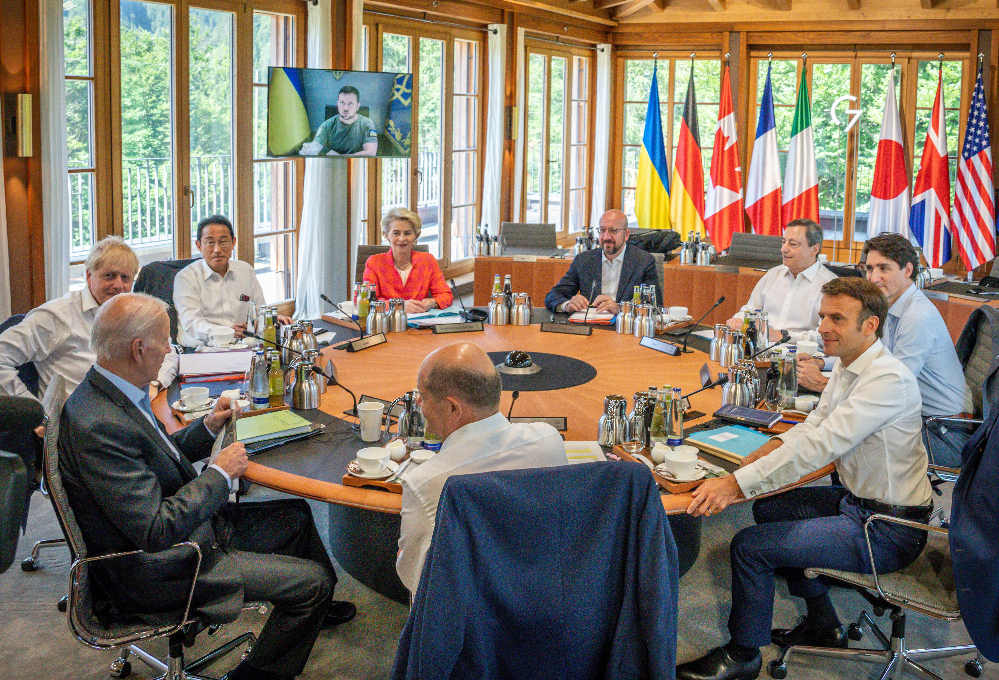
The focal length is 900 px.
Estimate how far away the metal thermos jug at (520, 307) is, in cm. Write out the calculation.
Opposite edges: (522, 292), (521, 325)
Actual size ≈ 17.3 cm
Size in pixels = √((522 - 521)² + (325 - 292)²) = 33 px
Distance from the camera = focal length × actual size / size in pixels = 900 × 17.3 / 33 = 471.8 cm
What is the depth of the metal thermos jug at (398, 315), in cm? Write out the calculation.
Opposite edges: (397, 298), (398, 332)
Actual size ≈ 16.9 cm
Size in pixels = √((398 - 397)² + (332 - 298)²) = 34 px
Distance from the camera = focal length × actual size / size in pixels = 900 × 16.9 / 34 = 447.4 cm
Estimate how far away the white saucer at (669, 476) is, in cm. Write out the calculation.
Opposite edges: (655, 471), (705, 473)
Actual size ≈ 14.7 cm
Size in pixels = √((705 - 655)² + (473 - 471)²) = 50 px
Distance from the camera = focal length × actual size / size in pixels = 900 × 14.7 / 50 = 264.6 cm
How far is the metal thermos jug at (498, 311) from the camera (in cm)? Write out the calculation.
Opposite edges: (501, 292), (498, 325)
Actual size ≈ 17.0 cm
Size in pixels = √((501 - 498)² + (325 - 292)²) = 33 px
Distance from the camera = focal length × actual size / size in pixels = 900 × 17.0 / 33 = 463.6 cm
